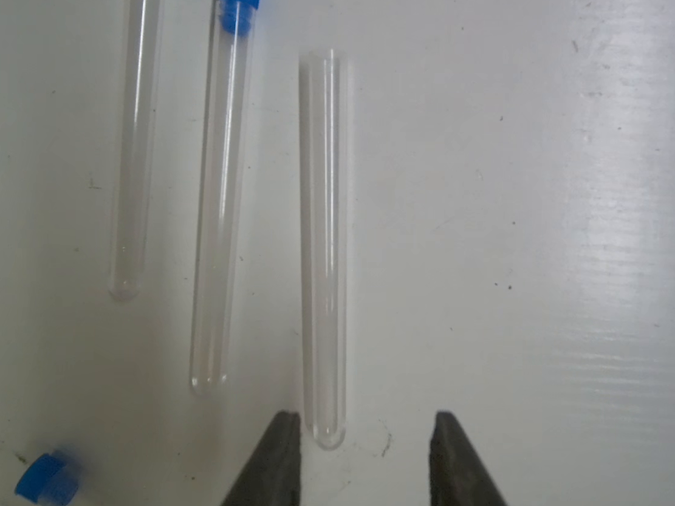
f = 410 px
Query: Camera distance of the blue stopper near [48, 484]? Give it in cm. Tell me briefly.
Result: Looking through the camera, the blue stopper near [48, 484] is about 18 centimeters away.
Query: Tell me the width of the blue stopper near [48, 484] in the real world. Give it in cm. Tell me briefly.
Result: The width of the blue stopper near [48, 484] is 2 centimeters.
